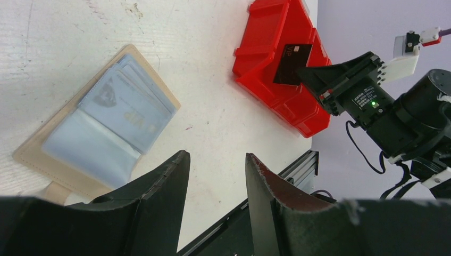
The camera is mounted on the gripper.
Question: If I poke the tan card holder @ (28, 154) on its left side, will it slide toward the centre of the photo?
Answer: Yes.

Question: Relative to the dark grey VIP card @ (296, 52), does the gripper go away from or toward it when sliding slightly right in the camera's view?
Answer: Toward.

